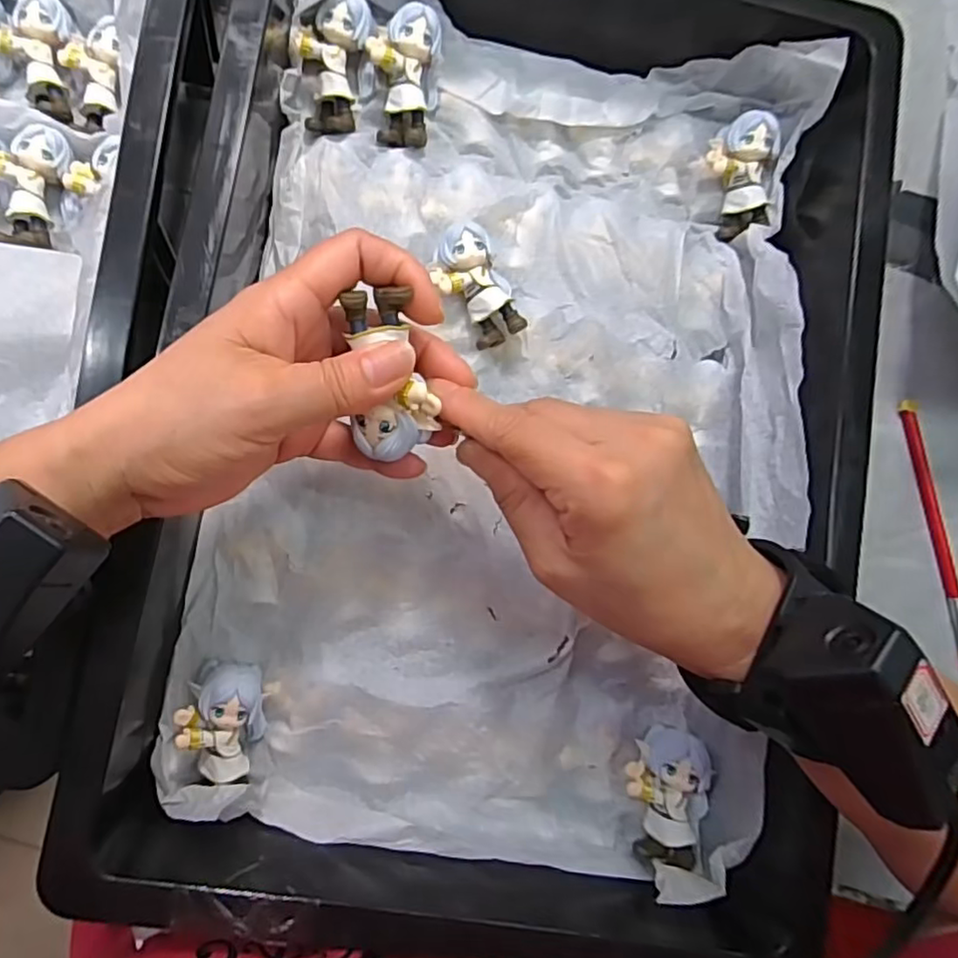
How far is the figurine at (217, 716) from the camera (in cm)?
28.5
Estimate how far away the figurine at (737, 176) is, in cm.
33.7
